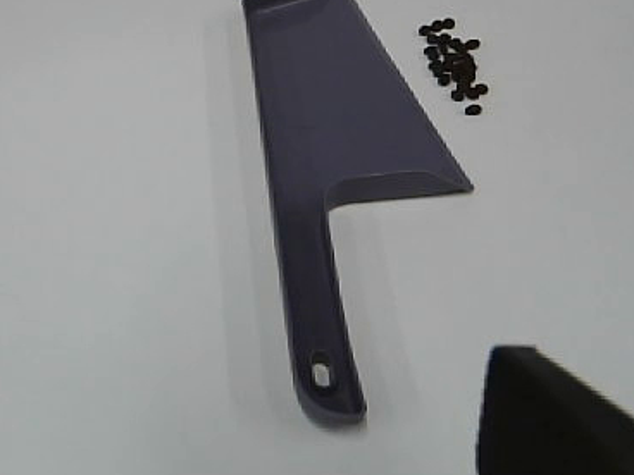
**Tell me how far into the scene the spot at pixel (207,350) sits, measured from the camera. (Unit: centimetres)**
40.4 cm

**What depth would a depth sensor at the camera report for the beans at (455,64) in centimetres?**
52.3 cm

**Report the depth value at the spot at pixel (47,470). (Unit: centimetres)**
36.6 cm

